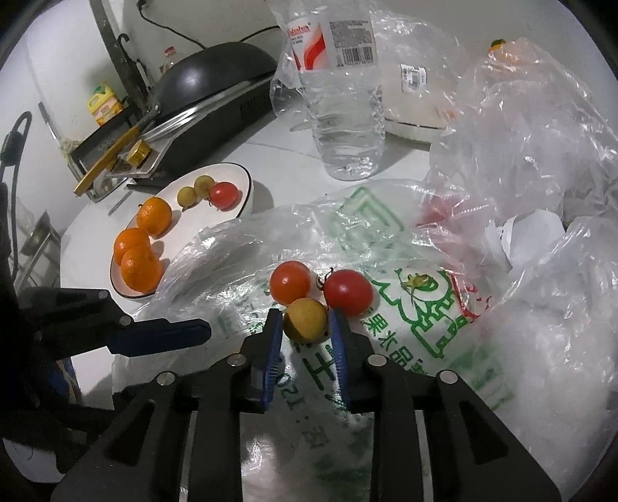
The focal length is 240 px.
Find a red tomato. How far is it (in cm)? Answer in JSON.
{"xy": [290, 279], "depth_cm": 13.4}
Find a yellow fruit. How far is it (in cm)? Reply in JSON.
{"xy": [305, 314], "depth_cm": 11.6}
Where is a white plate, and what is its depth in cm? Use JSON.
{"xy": [185, 225], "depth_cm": 23.0}
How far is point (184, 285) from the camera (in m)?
0.13
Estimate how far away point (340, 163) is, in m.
0.21
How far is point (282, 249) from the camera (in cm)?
16.0
